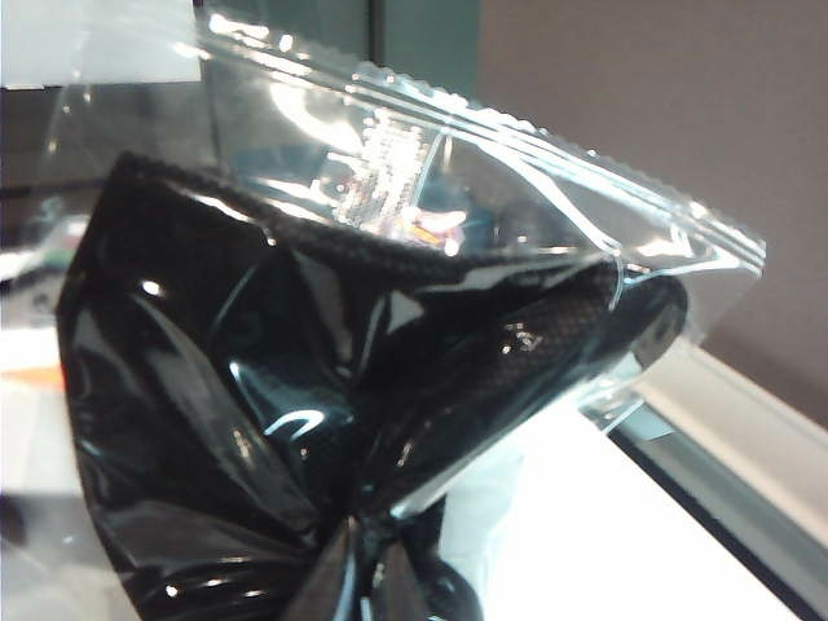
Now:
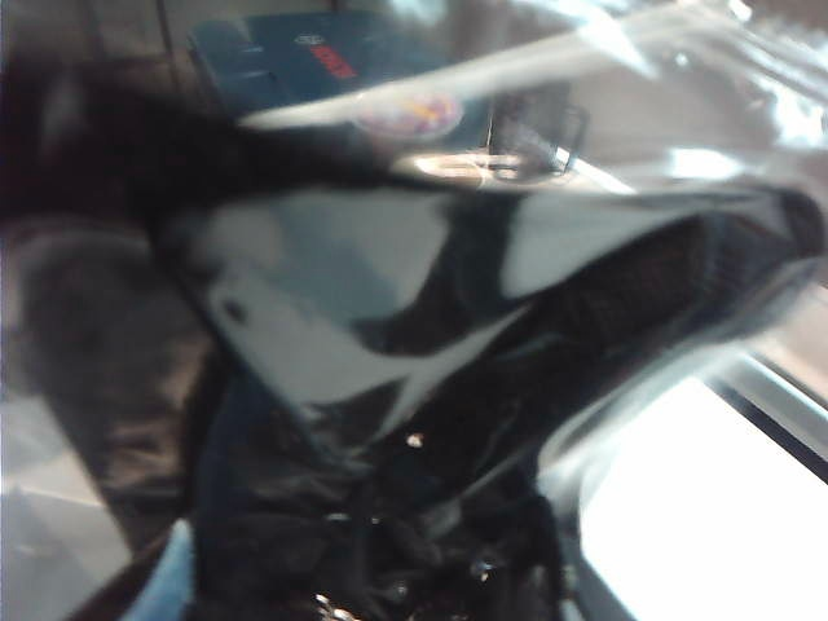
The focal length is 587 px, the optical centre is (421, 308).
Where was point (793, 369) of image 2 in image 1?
[781, 498]
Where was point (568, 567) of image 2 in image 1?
on the gripper
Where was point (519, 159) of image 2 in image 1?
hidden
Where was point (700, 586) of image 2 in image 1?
out of view
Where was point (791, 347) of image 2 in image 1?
[779, 475]
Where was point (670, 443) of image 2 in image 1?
[650, 571]
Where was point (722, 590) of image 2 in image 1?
out of view
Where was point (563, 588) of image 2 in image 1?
on the gripper
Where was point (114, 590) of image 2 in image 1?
on the gripper
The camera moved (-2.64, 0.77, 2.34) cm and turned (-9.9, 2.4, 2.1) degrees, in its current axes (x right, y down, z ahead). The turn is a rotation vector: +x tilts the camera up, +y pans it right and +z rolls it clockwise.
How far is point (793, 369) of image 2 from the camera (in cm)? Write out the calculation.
In image 1: (781, 498)
Lens distortion: small
Without the rotation = (781, 498) rotated by (9.9, -2.4, -2.1) degrees = (740, 376)
Disparity in x = 740 - 793 = -53 px
Pixels from centre = 740 - 421 = 319 px
Depth = (focal length × move right - pixels from centre × move ahead) / disparity = (587 × (-2.64) - 319 × 2.34) / (-53) = (-1549.68 - 746.46) / (-53) = -2296.14 / (-53) = 43.3 cm
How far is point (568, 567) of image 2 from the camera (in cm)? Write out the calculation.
In image 1: it moves with the camera, so can't triangulate
Depth ≈ 8.6 cm
